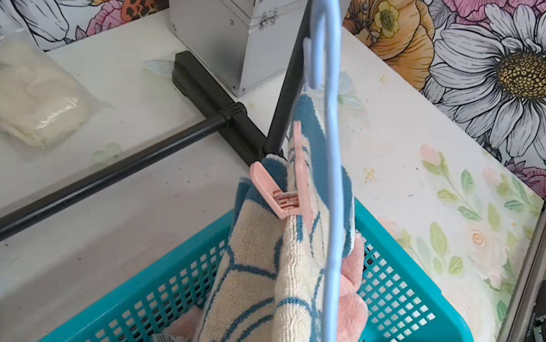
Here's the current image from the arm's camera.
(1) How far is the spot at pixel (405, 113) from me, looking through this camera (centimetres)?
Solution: ~66.6 centimeters
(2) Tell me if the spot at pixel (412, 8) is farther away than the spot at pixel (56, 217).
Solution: Yes
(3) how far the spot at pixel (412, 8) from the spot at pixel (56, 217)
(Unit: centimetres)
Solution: ~66.6 centimeters
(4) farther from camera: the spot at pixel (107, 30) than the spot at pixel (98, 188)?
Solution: Yes
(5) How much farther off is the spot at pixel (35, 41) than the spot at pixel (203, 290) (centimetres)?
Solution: ~17.8 centimeters
